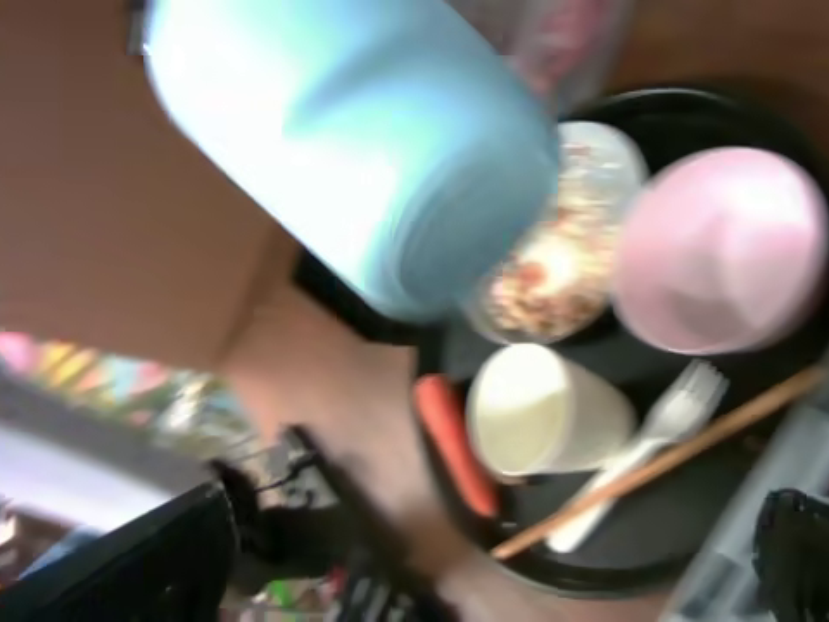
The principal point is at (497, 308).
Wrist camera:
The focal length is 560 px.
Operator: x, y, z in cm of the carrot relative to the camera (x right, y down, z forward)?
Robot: (-4.8, 8.1, 46.4)
